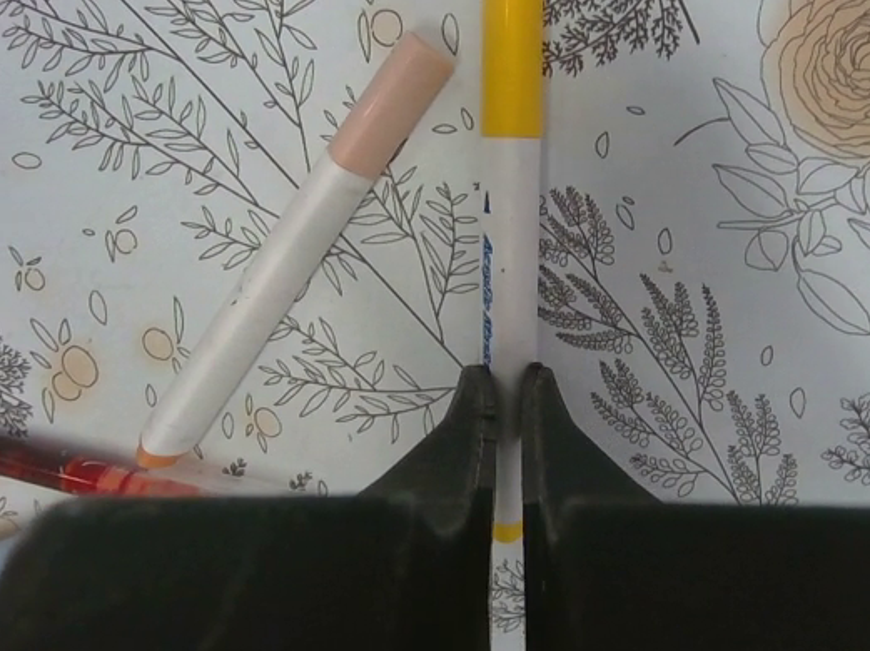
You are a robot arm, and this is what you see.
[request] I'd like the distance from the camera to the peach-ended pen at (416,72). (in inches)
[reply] ~5.4 in
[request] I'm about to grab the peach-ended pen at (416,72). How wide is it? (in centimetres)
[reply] ~1.2 cm
